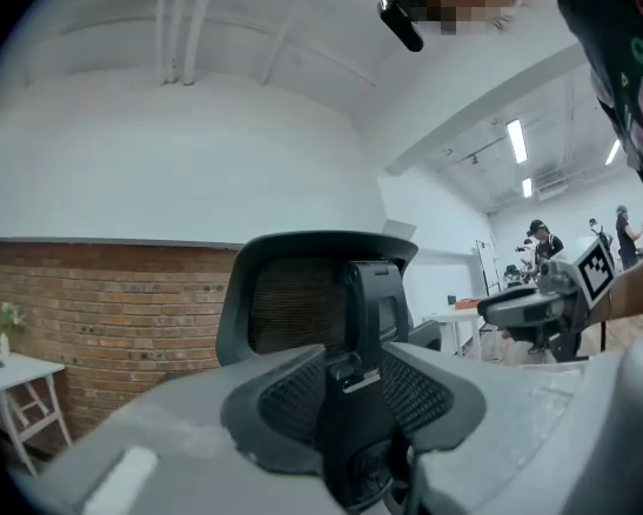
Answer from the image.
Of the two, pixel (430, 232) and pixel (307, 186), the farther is pixel (430, 232).
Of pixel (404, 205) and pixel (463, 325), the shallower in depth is pixel (404, 205).
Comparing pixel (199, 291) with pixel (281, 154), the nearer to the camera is pixel (199, 291).
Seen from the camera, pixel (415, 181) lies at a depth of 1.93 m.
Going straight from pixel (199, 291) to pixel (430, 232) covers 2.20 m.
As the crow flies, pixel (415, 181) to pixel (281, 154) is 1.69 m.
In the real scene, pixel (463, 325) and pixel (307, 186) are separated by 2.61 m, point to point.
